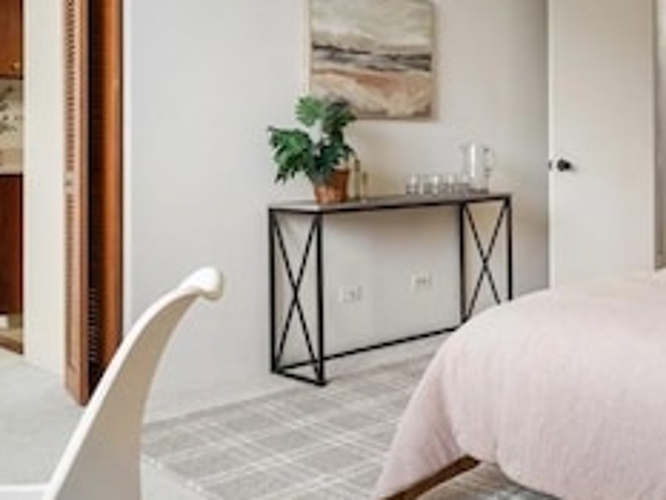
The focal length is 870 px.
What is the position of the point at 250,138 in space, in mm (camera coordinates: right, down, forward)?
(-339, -502, 4019)

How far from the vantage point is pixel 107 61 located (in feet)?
12.1

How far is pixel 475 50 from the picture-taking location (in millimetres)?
4819

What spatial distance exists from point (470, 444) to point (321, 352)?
160 cm

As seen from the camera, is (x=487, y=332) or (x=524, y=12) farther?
(x=524, y=12)

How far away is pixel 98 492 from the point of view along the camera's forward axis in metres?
1.38

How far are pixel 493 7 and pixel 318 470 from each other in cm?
298

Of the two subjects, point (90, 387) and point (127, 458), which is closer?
point (127, 458)

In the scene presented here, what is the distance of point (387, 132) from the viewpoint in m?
4.50

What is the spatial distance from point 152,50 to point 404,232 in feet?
5.15

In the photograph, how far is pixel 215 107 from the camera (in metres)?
3.91

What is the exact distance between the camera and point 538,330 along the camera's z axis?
2191 millimetres

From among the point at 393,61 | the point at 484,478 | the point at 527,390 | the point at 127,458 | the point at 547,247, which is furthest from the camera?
the point at 547,247

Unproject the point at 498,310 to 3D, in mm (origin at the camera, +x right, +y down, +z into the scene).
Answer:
(456, 164, 2383)

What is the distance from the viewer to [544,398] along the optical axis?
6.93 ft

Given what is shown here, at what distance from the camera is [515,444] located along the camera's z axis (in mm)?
2185

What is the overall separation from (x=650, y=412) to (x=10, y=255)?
4225 millimetres

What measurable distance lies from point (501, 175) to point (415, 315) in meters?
0.97

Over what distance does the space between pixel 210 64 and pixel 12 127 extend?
3066 millimetres

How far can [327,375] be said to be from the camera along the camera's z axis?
13.4 ft

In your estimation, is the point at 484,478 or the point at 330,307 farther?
the point at 330,307

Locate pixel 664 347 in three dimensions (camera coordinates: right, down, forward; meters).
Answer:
(0.74, 0.22, 1.90)

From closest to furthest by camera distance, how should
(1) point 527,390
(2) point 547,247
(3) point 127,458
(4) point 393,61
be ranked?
(3) point 127,458, (1) point 527,390, (4) point 393,61, (2) point 547,247
